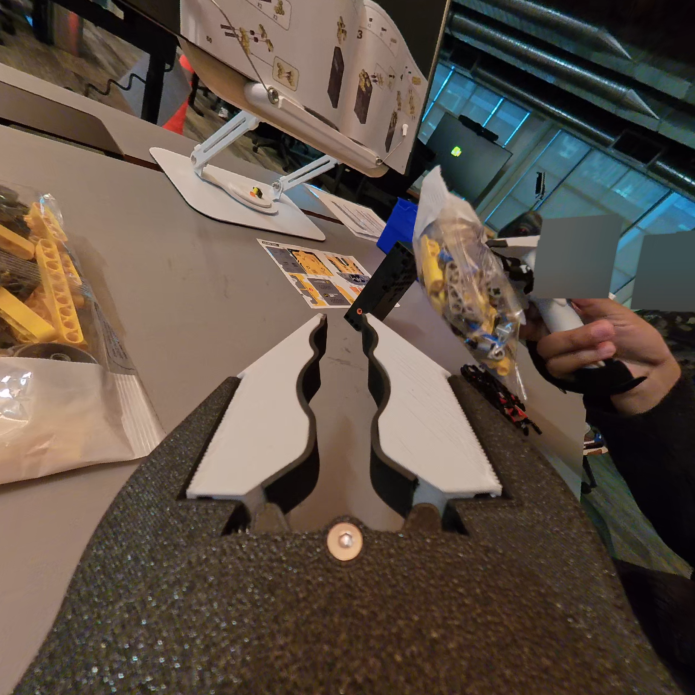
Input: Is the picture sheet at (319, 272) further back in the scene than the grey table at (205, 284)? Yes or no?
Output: Yes.
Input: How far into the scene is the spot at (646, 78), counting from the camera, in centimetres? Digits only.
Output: 344.0
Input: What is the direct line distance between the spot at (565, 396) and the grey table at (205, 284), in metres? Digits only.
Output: 0.681
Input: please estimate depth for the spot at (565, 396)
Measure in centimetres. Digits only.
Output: 61.2
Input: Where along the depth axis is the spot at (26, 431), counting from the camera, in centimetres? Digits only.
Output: 11.8
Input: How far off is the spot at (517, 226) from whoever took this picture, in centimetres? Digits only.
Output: 33.9
